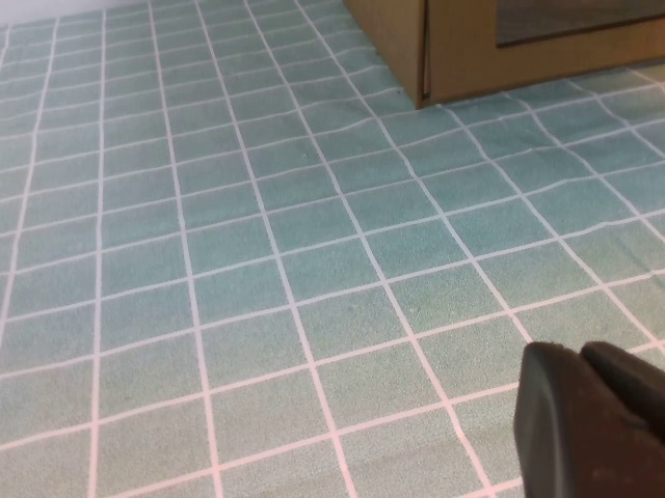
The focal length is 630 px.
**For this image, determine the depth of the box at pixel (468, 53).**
About 41.9 cm

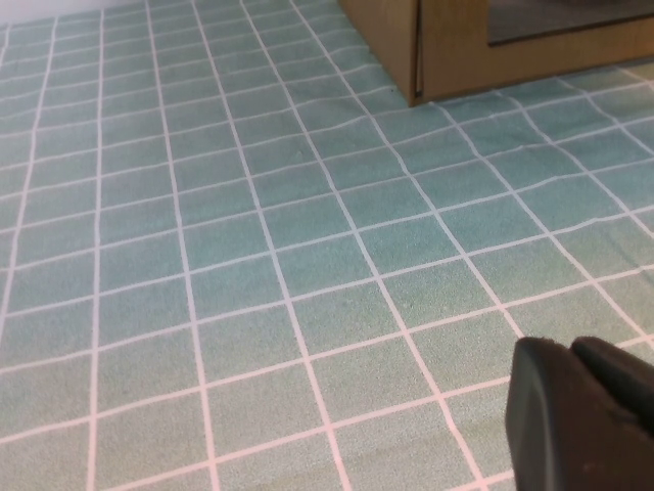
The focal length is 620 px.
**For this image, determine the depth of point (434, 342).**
About 28.4 cm

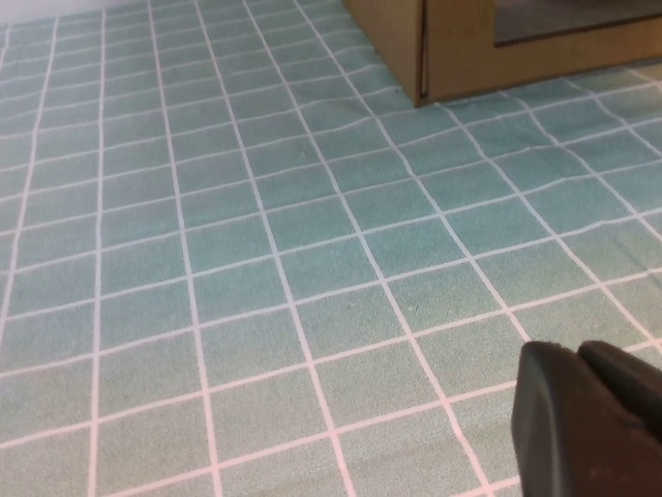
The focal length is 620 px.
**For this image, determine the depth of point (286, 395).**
About 27.1 cm

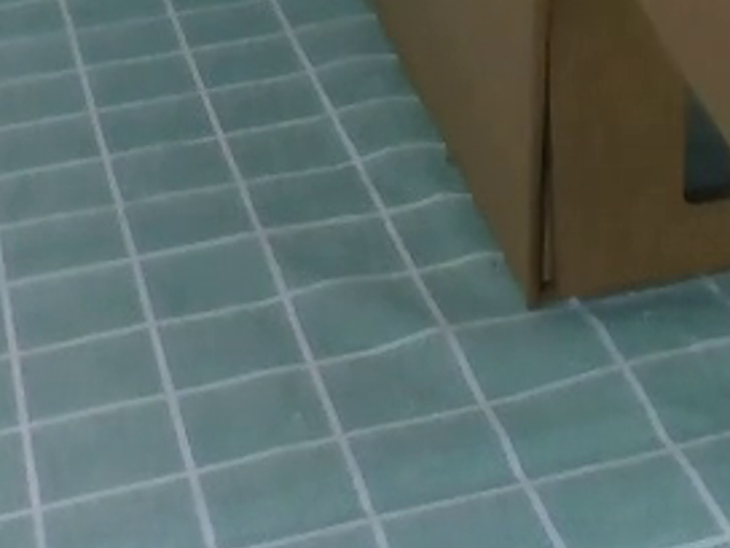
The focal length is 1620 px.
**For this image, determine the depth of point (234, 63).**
About 70.6 cm

